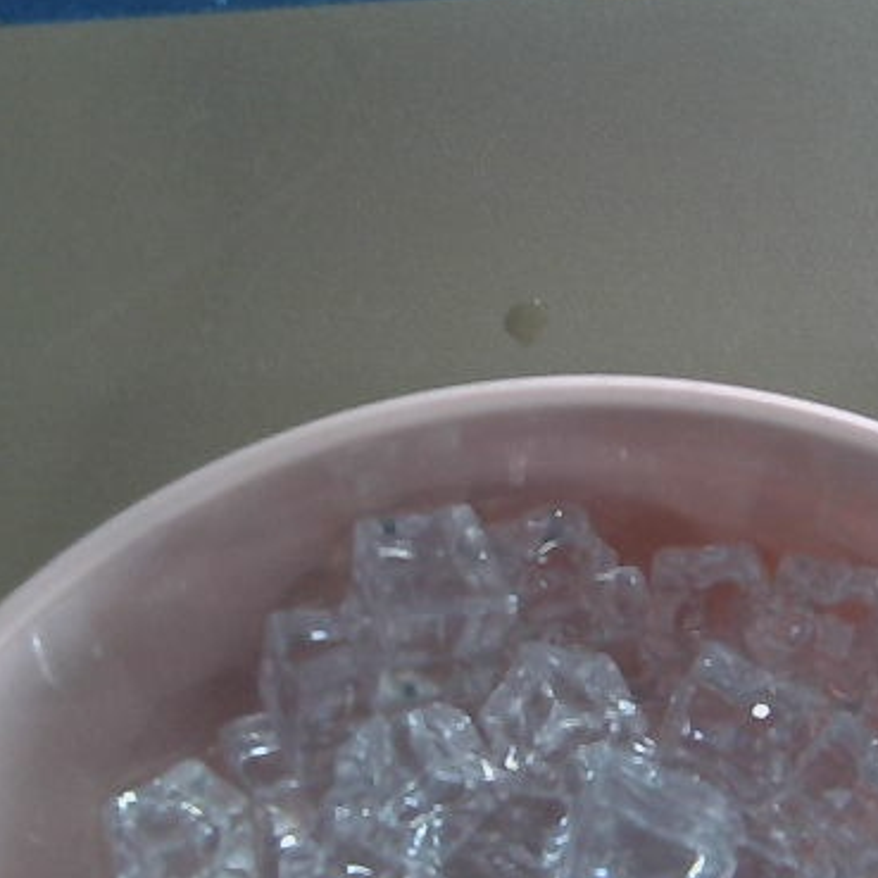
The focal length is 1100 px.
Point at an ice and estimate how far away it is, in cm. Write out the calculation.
Location: (650, 829)
Edge pixels: (569, 817), (735, 827)
Span in pixels = sqrt((735 - 569)^2 + (827 - 817)^2) = 166 px
True span ≈ 2.7 cm
Depth = focal length * true span / span in pixels = 1100 * 2.7 / 166 = 17.9 cm
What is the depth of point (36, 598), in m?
0.13
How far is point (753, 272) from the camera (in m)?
0.22
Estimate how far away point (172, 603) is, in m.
0.15
